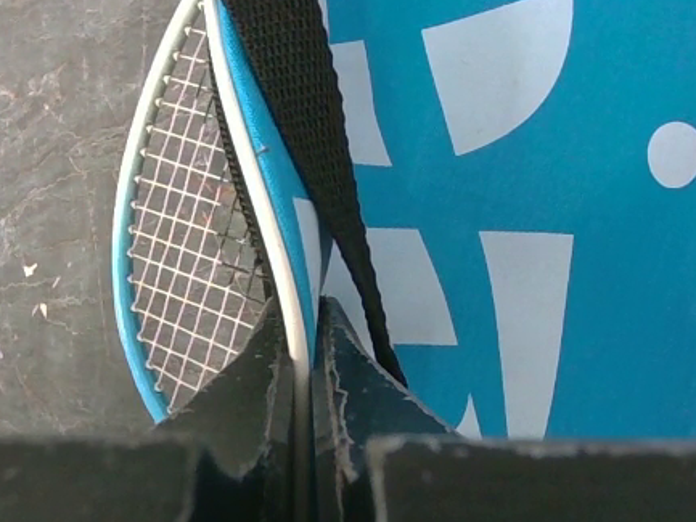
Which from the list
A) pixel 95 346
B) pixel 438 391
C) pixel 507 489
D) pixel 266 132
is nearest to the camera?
pixel 507 489

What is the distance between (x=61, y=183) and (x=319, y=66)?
0.285m

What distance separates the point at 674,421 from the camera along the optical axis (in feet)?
0.670

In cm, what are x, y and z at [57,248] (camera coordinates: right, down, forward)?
(-15.8, -0.7, 36.9)

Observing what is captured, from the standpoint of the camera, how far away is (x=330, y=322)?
12.3cm

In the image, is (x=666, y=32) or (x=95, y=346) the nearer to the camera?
(x=666, y=32)

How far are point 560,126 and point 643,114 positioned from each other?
0.025 m

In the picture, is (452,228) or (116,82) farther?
(116,82)

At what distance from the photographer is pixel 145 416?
0.337 m

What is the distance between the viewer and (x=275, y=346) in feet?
0.363

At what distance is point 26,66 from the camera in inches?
15.26

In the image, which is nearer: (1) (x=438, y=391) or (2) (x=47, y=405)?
(1) (x=438, y=391)

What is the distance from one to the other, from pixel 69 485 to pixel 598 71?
0.685ft

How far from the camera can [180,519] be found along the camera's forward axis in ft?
0.108

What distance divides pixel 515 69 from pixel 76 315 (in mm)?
262

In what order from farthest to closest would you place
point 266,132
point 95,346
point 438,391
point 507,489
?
1. point 95,346
2. point 438,391
3. point 266,132
4. point 507,489

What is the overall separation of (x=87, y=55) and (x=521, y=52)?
25.7 centimetres

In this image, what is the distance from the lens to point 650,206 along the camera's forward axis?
208 millimetres

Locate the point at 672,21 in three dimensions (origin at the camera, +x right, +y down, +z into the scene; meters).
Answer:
(0.097, -0.072, 0.209)

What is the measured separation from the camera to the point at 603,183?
0.207 metres

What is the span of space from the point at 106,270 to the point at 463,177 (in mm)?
221

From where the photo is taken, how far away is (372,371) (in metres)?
0.101

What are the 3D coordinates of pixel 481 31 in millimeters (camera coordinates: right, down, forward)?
(39, -67, 202)
